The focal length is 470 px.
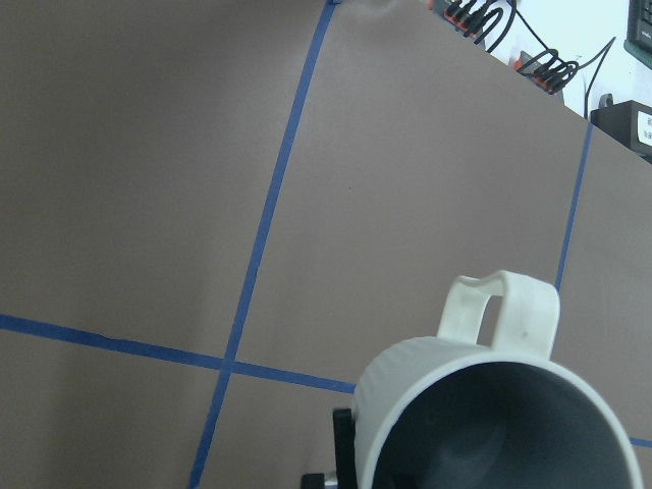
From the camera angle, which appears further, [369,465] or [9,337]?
[9,337]

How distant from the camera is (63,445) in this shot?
34.4cm

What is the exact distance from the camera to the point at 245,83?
411 mm

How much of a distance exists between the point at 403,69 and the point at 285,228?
0.213m

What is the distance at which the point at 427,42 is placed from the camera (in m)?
0.505

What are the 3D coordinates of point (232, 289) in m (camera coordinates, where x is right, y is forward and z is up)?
(-0.080, 0.404, -0.036)

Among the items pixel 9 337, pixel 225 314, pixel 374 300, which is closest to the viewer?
pixel 9 337

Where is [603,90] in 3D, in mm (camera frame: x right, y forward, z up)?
(480, 818, 273)

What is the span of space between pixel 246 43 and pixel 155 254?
197 millimetres

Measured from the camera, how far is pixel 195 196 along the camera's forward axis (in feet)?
1.280

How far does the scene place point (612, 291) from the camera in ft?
2.158

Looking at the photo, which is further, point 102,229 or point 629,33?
point 629,33

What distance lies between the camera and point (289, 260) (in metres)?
0.429

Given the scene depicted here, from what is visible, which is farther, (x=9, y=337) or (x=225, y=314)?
(x=225, y=314)

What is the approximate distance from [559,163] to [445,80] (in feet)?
0.671

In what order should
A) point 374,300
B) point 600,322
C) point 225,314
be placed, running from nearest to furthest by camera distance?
point 225,314, point 374,300, point 600,322

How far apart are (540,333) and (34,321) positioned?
1.080 feet

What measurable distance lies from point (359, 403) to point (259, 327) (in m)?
0.231

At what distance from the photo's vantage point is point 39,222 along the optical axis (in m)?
0.338

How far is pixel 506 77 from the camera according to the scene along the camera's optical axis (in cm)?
56.1

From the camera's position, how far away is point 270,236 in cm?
42.1

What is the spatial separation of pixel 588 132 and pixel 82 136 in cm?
60.7

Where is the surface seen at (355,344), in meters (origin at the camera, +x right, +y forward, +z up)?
(0.028, 0.461, -0.095)
